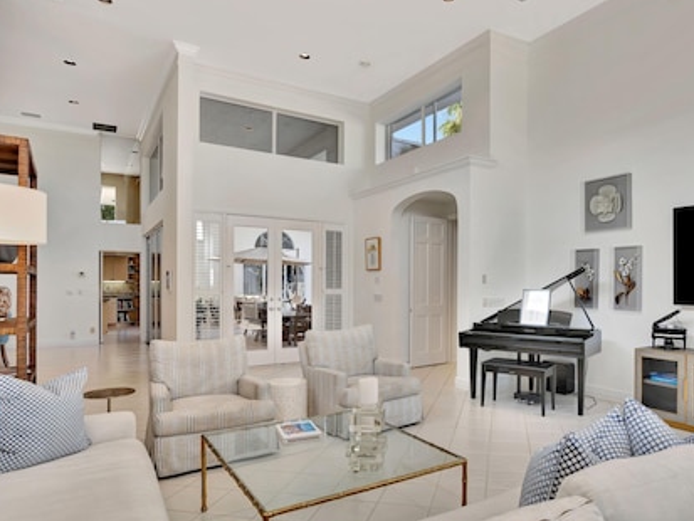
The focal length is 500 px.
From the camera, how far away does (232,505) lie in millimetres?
2682

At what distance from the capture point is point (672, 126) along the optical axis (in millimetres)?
4138

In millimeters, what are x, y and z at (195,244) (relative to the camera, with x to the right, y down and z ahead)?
(-1860, -180, 6669)

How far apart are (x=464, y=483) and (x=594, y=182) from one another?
3701mm

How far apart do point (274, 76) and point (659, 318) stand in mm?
5455

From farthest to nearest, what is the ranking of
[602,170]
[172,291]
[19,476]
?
[172,291], [602,170], [19,476]

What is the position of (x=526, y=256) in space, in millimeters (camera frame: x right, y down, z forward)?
(2063, -44, 5485)

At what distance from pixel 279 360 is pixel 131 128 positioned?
16.3 ft

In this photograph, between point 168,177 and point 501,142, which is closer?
point 501,142

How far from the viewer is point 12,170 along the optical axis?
397 cm

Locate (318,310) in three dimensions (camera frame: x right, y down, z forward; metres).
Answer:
(-0.38, 0.75, 7.49)

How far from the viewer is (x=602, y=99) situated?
15.7 ft

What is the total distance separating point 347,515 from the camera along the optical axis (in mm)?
2502

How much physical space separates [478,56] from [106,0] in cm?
374

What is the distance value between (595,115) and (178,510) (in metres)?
4.88

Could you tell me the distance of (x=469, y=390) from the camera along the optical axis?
511cm

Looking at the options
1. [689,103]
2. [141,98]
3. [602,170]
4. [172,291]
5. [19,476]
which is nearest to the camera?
[19,476]

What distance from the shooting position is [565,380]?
4.91 meters

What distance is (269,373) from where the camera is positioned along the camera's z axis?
6.62m

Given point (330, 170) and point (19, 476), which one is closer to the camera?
point (19, 476)

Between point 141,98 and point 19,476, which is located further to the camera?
point 141,98

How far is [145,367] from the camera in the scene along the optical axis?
7.25 m

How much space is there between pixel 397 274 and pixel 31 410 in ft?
16.3
